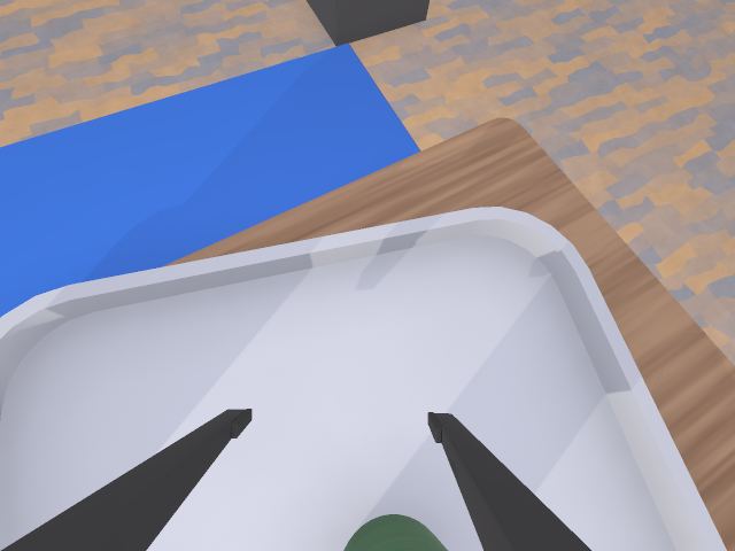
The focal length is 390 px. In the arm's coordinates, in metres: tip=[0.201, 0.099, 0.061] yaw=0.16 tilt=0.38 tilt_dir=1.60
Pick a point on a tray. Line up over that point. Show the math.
Tray: pixel (346, 390)
Going straight down, the gripper lands at: (340, 418)
Gap right in the image ≈ 0.002 m
Gap up in the image ≈ 0.013 m
Image right, in the arm's axes = (cos(yaw), sin(yaw)) = (cos(0.16), sin(0.16)) = (0.987, 0.159)
Image up, in the arm's axes = (-sin(yaw), cos(yaw)) = (-0.159, 0.987)
Move = gap right · image right + gap up · image up = 0.002 · (0.987, 0.159) + 0.013 · (-0.159, 0.987) = (0.000, 0.013) m
Target = tip + move = (0.201, 0.099) + (0.000, 0.013) = (0.201, 0.112) m
Distance to move = √(0.000² + 0.013²) = 0.013 m
Lined up to begin with (within 0.02 m)? 0.013 < 0.02, so yes
